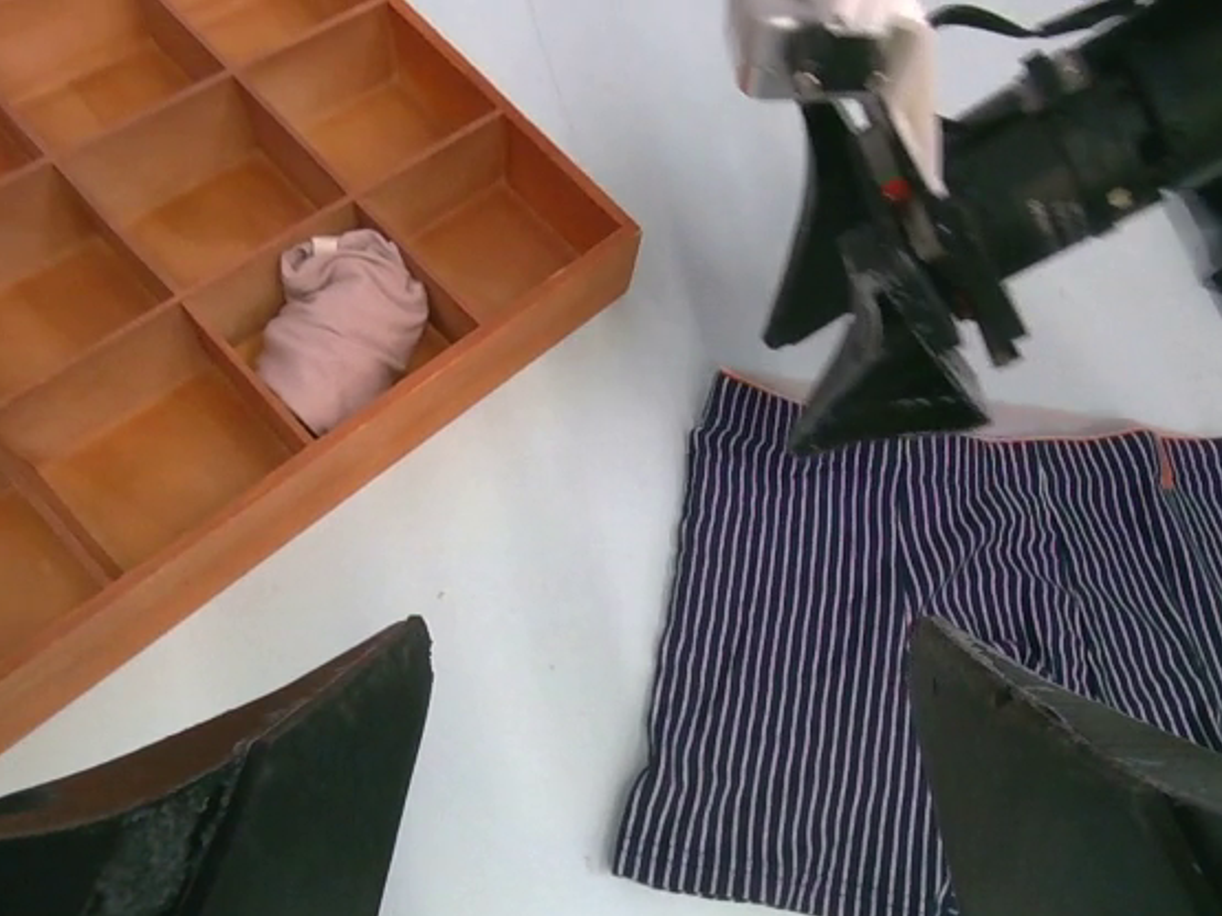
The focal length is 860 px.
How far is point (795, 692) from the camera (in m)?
0.38
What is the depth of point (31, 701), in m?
0.30
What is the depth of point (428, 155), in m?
0.39
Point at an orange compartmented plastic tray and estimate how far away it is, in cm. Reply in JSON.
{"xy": [164, 139], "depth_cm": 37.8}
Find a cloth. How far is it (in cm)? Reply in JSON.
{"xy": [344, 335], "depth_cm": 35.2}
